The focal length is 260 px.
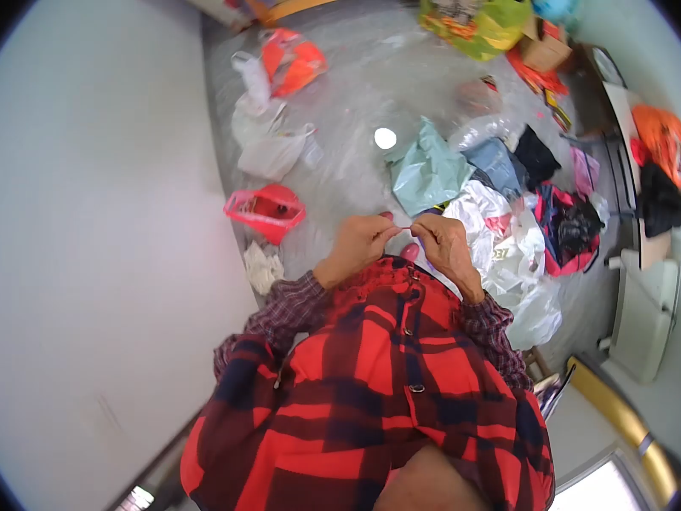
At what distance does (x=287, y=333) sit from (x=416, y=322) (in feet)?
0.618

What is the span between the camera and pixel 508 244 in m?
1.048

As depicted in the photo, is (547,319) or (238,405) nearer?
(238,405)

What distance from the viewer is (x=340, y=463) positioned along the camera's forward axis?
0.440 ft

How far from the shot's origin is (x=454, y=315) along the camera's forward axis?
1.313 feet

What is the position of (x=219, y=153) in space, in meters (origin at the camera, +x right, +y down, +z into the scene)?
(-0.681, -0.577, 1.291)

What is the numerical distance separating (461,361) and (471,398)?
6.0cm

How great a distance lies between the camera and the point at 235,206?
1013mm

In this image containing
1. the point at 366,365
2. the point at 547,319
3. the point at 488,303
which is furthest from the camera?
the point at 547,319

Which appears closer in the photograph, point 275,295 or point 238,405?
point 238,405

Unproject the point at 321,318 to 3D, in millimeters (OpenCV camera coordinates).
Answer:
(-28, 91, 375)

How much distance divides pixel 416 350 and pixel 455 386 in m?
0.080

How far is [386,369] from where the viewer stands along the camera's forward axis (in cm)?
25.2

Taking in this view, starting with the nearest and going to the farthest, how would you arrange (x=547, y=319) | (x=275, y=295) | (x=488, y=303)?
(x=488, y=303)
(x=275, y=295)
(x=547, y=319)

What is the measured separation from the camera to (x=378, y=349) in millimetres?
263

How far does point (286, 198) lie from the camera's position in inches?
45.18

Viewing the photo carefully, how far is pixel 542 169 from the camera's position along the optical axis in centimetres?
102.1

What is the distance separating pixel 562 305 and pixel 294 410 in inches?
59.93

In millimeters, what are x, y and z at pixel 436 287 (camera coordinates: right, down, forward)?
(170, 55, 444)

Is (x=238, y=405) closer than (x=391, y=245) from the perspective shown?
Yes

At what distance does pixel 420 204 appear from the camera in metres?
1.091

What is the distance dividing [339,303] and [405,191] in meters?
0.795

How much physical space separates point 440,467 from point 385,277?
0.314 metres
